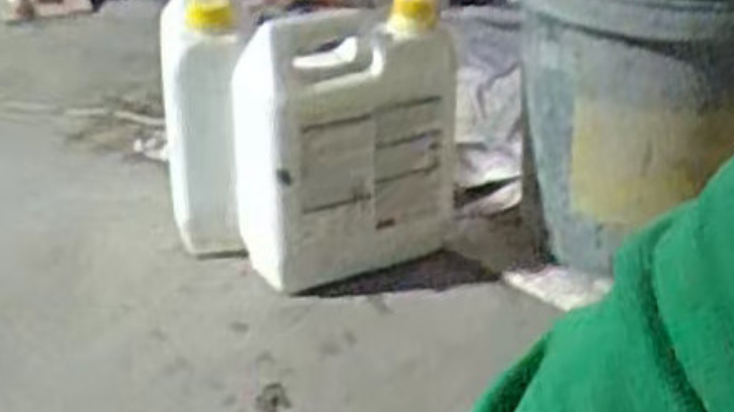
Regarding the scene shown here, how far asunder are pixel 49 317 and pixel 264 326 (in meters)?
0.191

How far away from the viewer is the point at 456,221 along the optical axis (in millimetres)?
1234

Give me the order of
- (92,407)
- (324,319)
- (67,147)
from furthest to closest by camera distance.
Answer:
1. (67,147)
2. (324,319)
3. (92,407)

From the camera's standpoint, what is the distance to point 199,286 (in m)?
1.142

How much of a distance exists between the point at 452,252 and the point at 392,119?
0.637 ft

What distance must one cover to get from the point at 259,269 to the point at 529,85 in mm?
321

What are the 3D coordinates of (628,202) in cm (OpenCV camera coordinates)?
(24.5, -0.3, 108.6)

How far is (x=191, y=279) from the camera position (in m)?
1.150

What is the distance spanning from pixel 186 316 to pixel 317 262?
0.136m

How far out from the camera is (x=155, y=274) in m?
1.153

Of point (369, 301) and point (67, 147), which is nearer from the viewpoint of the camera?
point (369, 301)

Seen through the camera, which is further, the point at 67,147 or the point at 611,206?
the point at 67,147

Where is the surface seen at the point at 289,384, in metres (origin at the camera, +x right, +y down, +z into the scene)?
(-0.066, 0.153, 1.006)

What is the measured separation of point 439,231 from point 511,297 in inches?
5.51

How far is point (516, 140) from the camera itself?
1.447m

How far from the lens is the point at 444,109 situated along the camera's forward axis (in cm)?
113.7

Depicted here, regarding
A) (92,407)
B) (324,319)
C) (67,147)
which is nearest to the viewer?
(92,407)

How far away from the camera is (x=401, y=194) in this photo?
1.131m

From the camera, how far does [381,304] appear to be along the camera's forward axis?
1117 mm

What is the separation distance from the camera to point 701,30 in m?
1.046

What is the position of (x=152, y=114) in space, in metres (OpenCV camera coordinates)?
(-0.273, -0.117, 1.494)

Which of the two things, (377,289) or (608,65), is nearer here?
(608,65)

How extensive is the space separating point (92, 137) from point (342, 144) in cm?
45.3
